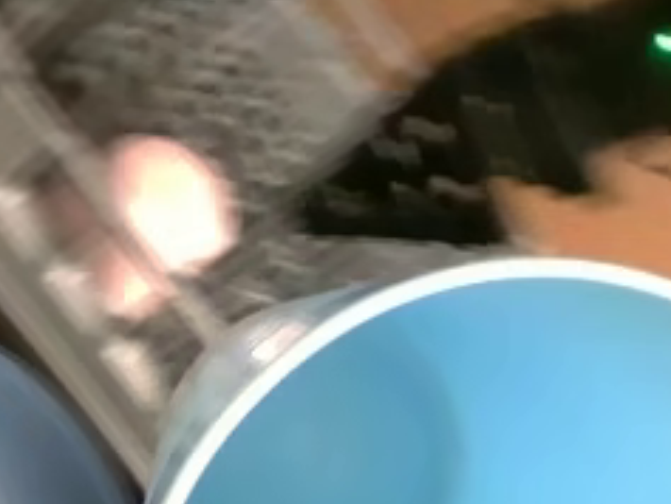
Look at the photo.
The surface at (x=618, y=210) is at a depth of 904 mm.
In the real scene, the surface at (x=542, y=174) and the surface at (x=278, y=191) are separated by 371 mm, point to point.
Between the surface at (x=332, y=162) and the surface at (x=278, y=191), the lens is nearest to the surface at (x=332, y=162).
A string stretched from the surface at (x=386, y=157) to the surface at (x=92, y=126) would measure 263 mm.
Given the surface at (x=542, y=174) and the surface at (x=92, y=126), the farther one from the lens is the surface at (x=92, y=126).
